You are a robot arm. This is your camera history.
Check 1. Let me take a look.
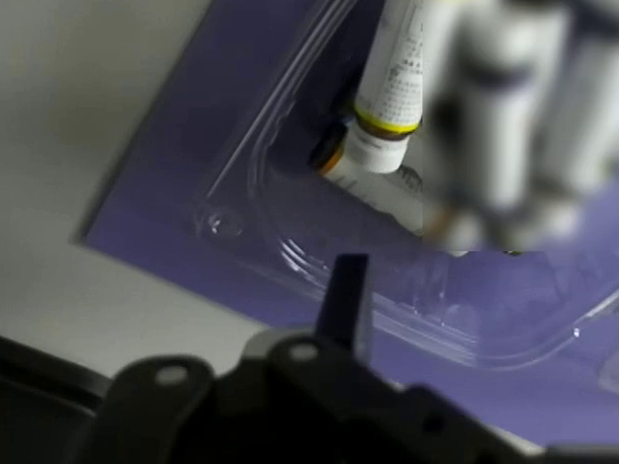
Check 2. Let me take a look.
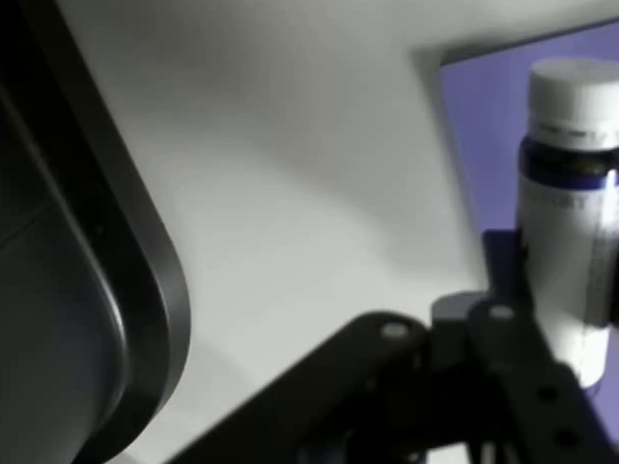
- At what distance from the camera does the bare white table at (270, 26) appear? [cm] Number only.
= 19.3
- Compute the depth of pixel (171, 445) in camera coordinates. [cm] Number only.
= 26.7
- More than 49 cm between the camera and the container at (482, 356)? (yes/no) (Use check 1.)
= no
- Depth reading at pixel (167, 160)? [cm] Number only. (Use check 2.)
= 21.7
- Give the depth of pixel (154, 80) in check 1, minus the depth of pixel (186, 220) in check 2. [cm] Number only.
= 8.8
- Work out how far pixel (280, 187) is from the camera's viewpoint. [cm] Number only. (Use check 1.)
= 33.7
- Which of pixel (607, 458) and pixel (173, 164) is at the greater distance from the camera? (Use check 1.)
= pixel (173, 164)
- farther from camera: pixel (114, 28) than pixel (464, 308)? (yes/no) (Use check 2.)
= yes
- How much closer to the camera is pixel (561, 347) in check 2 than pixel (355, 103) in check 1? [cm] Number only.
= 10.1
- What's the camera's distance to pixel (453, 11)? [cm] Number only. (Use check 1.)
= 23.5
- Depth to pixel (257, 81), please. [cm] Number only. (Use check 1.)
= 30.4
